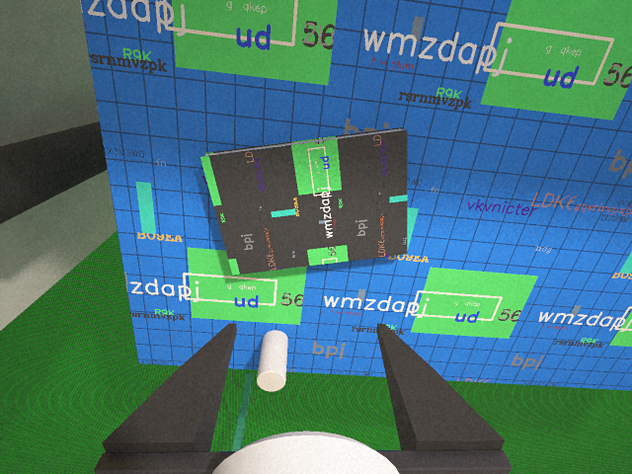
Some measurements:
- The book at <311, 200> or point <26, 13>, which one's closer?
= book at <311, 200>
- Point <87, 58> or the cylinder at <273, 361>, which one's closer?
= cylinder at <273, 361>
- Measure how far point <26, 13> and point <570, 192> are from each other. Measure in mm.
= 905
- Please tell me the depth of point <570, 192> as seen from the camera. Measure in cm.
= 43.7
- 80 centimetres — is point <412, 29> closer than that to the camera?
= yes
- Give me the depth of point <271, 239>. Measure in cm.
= 43.1
